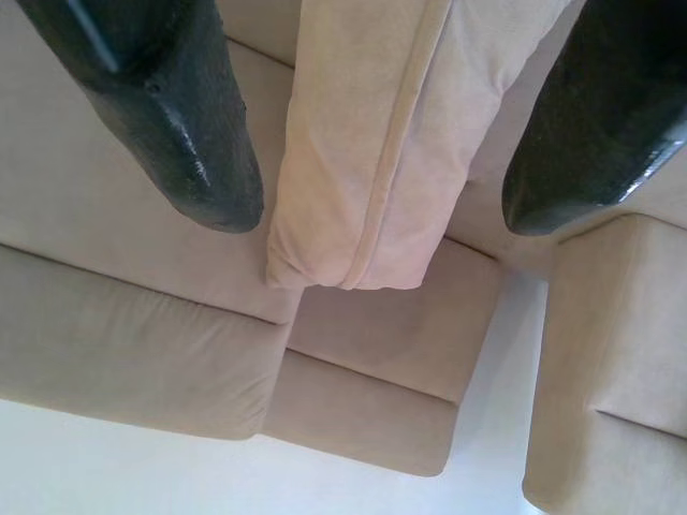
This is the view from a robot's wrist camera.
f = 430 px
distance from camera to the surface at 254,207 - 10.2 centimeters
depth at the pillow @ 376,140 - 48.1 centimeters
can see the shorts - No
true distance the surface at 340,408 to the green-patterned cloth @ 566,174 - No green-patterned cloth visible
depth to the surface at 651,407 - 85.6 centimeters
